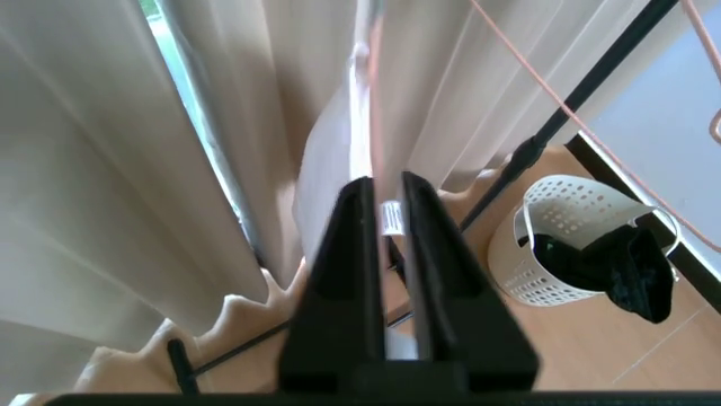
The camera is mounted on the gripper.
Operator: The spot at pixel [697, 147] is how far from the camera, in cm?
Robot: 121.2 centimetres.
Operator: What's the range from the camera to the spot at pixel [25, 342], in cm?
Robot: 79.1 centimetres.
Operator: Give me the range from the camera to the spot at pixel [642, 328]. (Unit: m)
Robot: 1.287 metres.
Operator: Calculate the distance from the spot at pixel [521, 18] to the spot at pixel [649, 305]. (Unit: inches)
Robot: 32.9 inches.
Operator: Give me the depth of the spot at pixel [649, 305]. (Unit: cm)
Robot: 96.9 centimetres.
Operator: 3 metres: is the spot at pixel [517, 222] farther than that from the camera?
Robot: No.
